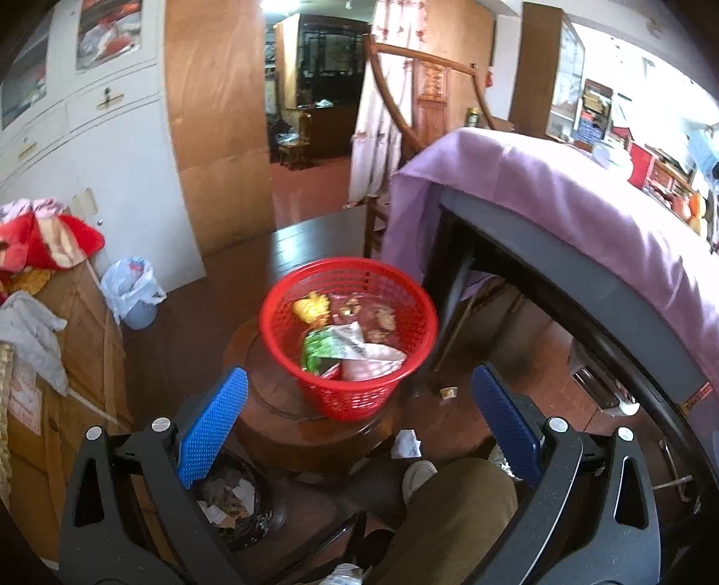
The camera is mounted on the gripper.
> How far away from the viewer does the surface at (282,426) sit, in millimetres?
384mm, roughly.
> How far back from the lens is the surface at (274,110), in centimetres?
Estimated at 314.4cm.
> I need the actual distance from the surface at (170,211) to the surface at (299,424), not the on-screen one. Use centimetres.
About 101.3cm, straight-line.
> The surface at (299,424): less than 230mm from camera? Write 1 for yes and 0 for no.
0
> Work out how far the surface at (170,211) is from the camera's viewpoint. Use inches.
That's 36.1in.
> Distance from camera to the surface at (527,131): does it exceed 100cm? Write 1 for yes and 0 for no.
1
